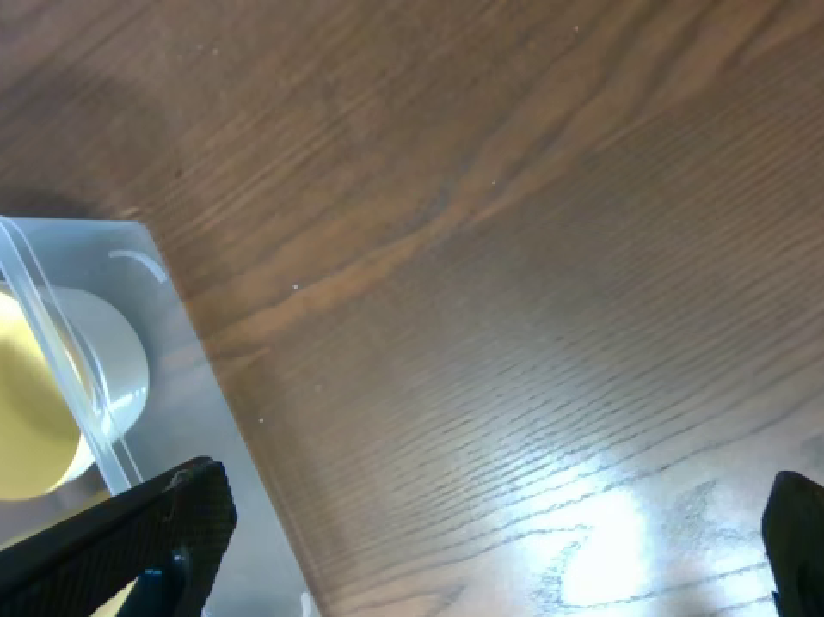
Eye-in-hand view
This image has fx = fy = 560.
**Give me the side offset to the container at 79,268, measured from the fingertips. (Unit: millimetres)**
Left 206 mm.

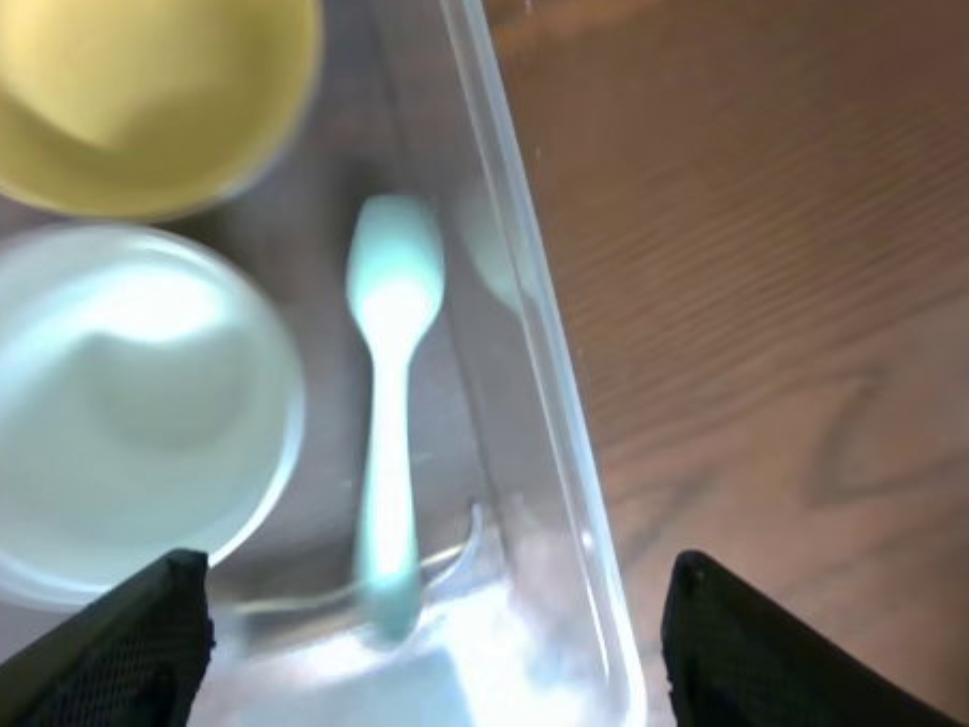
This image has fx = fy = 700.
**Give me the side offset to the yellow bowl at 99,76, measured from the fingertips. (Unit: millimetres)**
Left 111 mm.

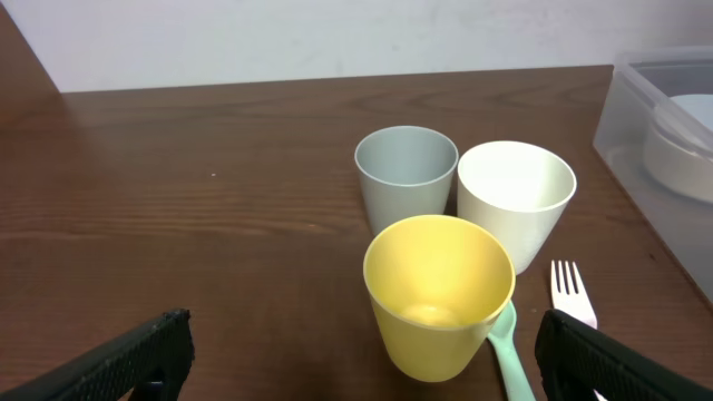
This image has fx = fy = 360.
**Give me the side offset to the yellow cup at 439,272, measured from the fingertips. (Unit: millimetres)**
Right 54 mm.

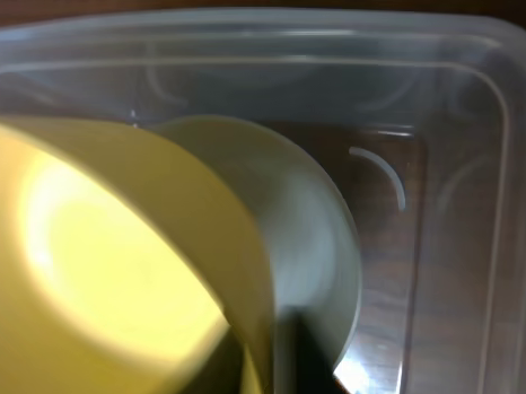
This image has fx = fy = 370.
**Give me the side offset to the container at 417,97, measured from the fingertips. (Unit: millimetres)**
Right 69 mm.

